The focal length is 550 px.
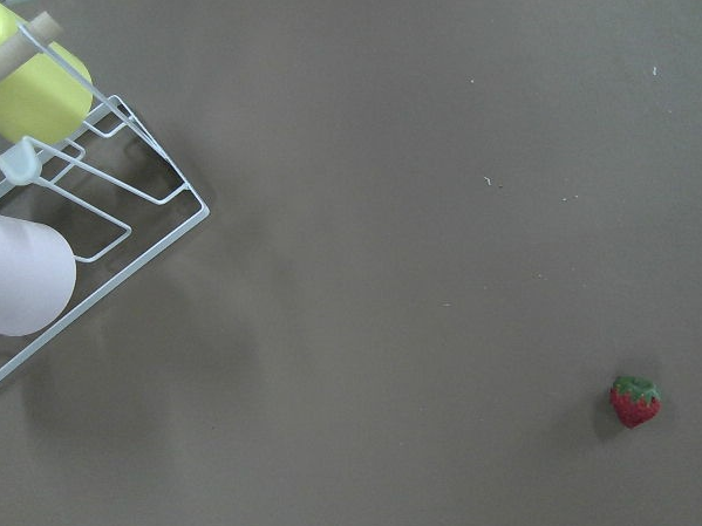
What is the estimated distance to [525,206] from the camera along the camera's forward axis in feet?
1.399

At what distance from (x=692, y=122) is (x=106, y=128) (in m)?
0.480

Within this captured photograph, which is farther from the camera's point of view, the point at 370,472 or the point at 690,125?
the point at 690,125

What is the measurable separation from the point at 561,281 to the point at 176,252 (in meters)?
0.303

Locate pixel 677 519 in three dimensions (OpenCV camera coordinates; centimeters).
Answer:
(22.8, 17.9, 37.6)

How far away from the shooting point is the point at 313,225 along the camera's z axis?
0.436 m

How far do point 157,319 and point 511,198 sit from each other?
0.294 meters

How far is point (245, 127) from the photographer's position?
457 millimetres

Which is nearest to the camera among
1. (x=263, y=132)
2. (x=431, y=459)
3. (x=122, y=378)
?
(x=431, y=459)

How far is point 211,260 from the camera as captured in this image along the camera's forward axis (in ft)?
1.431

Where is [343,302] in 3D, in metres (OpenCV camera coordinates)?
(-0.005, 0.031, 0.422)

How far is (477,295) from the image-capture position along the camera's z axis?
41.6 centimetres

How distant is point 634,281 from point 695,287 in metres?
0.044

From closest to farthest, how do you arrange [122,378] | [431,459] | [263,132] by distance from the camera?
1. [431,459]
2. [122,378]
3. [263,132]

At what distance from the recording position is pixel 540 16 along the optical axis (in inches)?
18.02

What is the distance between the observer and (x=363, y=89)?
456mm

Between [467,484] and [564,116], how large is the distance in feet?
0.968

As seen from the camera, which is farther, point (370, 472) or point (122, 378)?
point (122, 378)

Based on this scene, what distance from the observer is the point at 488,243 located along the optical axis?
423 millimetres

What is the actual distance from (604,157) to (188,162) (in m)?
0.336

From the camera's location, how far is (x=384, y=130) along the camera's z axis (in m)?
0.447

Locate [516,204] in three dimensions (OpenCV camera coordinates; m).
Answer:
(0.130, -0.046, 0.427)

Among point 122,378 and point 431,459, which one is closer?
point 431,459
